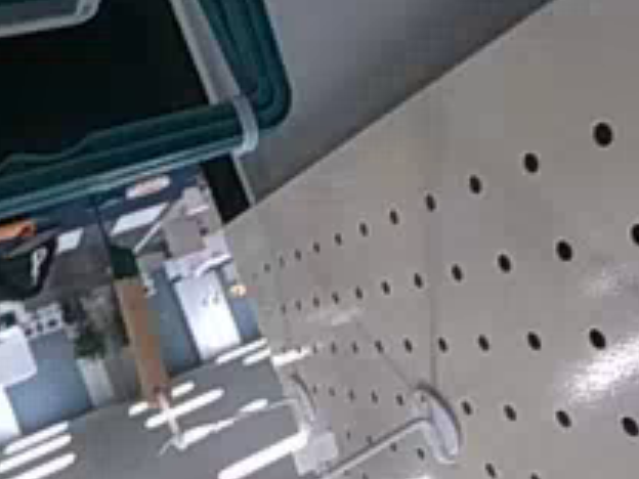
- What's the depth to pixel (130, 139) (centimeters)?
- About 18.0 cm.
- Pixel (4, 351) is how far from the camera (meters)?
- About 7.308 m.
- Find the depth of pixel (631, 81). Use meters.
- About 0.165 m.
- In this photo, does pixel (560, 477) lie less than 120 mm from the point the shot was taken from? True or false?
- False.
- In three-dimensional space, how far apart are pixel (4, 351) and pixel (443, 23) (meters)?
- About 7.982 m.
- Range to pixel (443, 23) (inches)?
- About 10.1 in.
